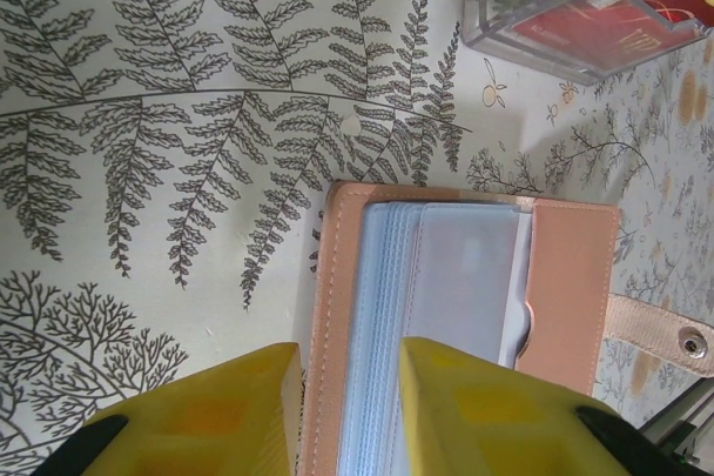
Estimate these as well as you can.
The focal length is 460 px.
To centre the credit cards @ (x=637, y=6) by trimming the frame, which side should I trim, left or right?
left

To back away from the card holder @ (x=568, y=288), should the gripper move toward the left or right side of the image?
left

